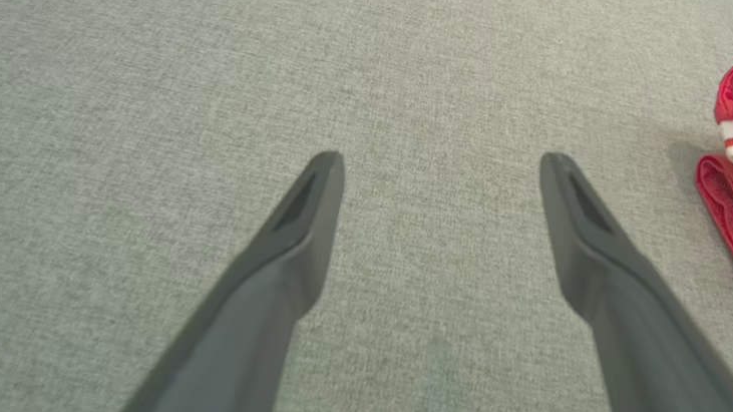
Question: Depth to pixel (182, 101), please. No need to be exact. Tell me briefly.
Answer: Depth: 18cm.

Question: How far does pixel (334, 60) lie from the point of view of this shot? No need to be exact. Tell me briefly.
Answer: Roughly 20cm.

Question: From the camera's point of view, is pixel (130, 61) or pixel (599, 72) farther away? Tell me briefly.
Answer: It would be pixel (599, 72).

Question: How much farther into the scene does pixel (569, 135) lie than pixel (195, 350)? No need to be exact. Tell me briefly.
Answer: Roughly 12cm.

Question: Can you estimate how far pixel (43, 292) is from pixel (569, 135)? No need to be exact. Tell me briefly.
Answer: It's about 18cm.

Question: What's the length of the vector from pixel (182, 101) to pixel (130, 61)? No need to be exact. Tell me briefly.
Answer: About 3cm.

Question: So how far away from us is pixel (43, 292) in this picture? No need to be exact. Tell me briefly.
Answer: It's roughly 14cm from the lens.

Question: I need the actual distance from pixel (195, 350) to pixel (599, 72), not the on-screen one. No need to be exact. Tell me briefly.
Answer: It's about 22cm.

